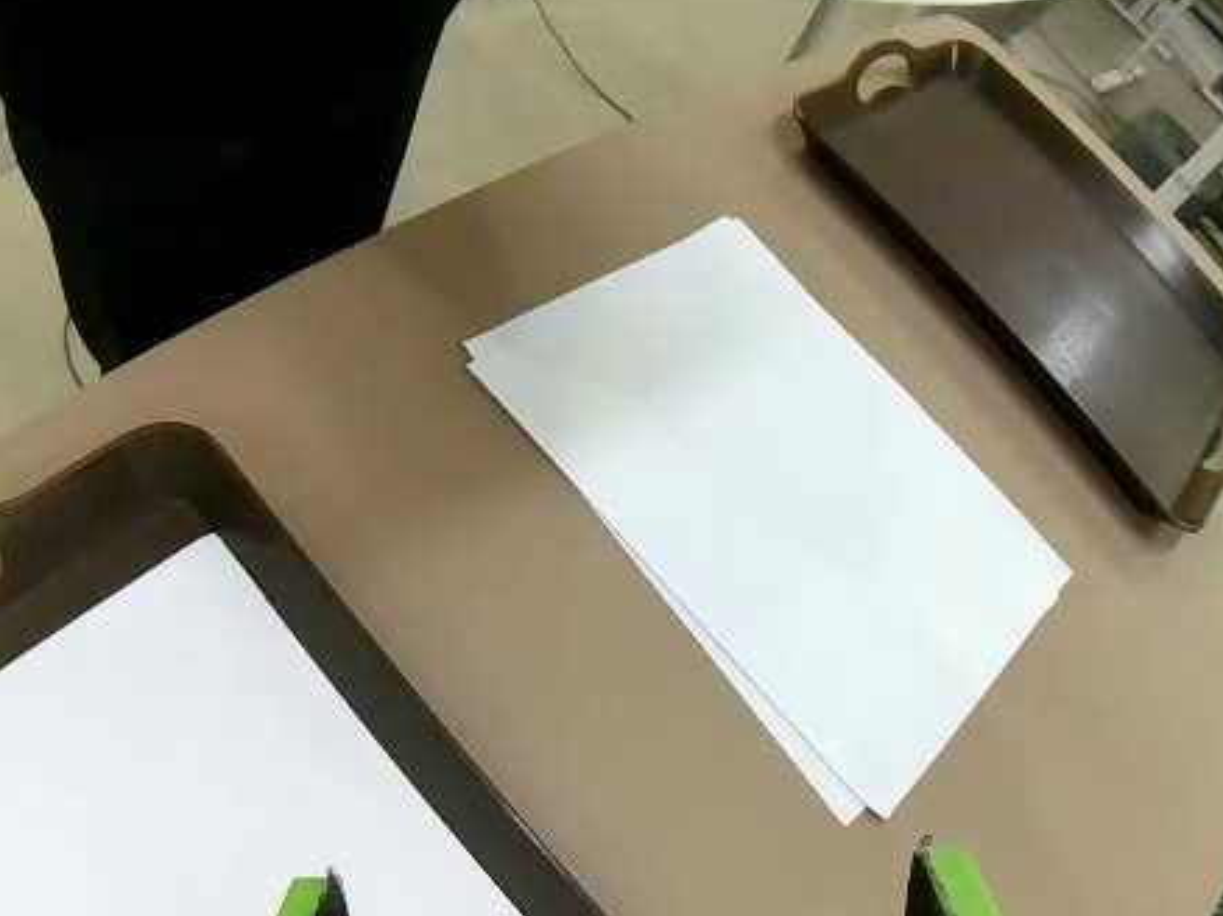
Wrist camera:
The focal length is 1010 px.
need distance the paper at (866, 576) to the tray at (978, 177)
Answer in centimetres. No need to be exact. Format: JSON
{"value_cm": 38}

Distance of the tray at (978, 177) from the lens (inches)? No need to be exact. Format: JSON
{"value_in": 27}

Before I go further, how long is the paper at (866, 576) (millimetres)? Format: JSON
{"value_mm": 300}

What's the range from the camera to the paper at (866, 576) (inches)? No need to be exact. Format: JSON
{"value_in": 20}

